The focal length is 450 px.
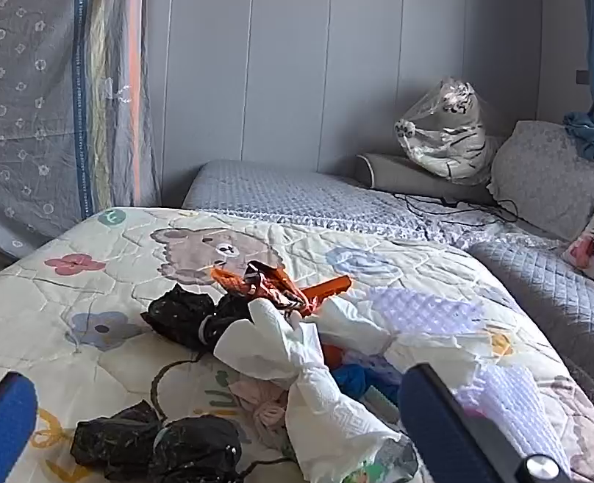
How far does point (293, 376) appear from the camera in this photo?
1.012ft

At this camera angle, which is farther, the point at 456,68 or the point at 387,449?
the point at 456,68

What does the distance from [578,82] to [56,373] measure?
267.3 centimetres

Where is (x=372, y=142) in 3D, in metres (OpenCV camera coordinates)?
(0.411, -0.519, 2.356)

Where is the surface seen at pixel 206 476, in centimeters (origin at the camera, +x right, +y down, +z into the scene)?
(-4.7, 13.5, 23.0)

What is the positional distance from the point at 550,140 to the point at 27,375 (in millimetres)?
2264

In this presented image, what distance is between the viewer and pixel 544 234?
1.70 m

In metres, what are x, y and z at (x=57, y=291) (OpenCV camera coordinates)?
(-0.285, 0.061, 0.486)

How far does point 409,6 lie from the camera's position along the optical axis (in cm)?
215.7

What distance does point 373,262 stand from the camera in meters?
0.71

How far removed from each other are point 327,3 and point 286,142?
774 mm

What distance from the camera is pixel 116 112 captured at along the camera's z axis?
1.60 meters

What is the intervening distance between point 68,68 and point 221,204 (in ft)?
2.80

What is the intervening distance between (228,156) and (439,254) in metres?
1.67

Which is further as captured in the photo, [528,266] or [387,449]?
[528,266]

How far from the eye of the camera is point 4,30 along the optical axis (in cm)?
140.0

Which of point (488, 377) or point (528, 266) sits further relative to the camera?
point (528, 266)

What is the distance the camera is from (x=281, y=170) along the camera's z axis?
7.331ft

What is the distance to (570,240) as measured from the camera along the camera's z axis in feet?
5.37

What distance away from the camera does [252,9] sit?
2.04m

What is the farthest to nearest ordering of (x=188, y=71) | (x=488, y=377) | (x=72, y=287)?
(x=188, y=71), (x=72, y=287), (x=488, y=377)

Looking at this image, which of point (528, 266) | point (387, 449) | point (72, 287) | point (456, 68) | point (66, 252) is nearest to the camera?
point (387, 449)

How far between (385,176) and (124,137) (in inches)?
46.50
